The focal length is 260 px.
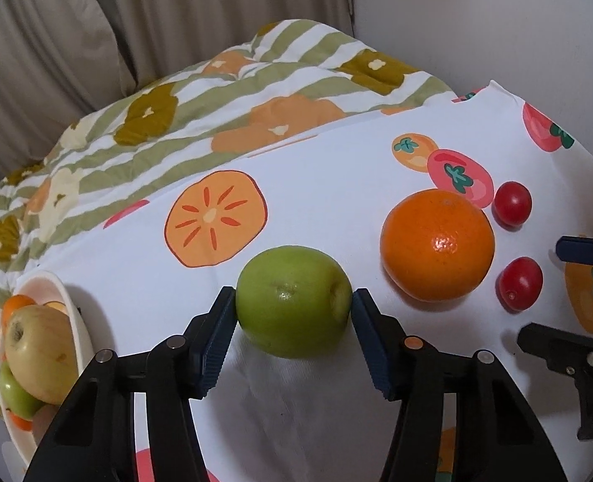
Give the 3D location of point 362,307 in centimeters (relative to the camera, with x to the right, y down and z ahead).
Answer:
(2.7, 2.8, 10.1)

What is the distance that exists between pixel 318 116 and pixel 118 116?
0.724m

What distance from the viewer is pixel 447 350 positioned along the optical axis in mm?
113

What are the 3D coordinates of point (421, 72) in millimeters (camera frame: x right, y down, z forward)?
(315, -418, 487)

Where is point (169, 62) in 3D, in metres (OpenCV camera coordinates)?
(-0.552, -0.764, 0.815)

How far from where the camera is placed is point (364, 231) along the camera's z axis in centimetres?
15.8

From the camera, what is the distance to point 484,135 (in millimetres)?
190

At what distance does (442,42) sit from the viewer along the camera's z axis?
0.556 meters

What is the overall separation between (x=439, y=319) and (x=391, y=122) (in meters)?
0.178

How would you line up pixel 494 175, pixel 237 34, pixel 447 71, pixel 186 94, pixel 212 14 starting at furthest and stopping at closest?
pixel 237 34 > pixel 212 14 > pixel 447 71 > pixel 186 94 > pixel 494 175

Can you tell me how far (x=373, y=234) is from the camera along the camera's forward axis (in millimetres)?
156

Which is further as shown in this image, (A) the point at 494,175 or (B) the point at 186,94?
(B) the point at 186,94

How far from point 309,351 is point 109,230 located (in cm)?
21.3

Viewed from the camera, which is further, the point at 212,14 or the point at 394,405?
the point at 212,14

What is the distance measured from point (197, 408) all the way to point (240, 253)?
101mm

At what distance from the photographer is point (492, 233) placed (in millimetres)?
102

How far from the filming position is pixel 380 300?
13.5 cm

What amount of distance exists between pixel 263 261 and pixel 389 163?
134 millimetres

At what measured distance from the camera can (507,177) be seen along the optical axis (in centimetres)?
16.2

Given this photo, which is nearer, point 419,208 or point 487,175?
point 419,208

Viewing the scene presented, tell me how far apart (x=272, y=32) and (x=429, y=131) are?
0.856 metres

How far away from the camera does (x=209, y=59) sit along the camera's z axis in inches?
35.10

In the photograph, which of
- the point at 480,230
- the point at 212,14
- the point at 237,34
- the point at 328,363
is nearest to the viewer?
the point at 480,230
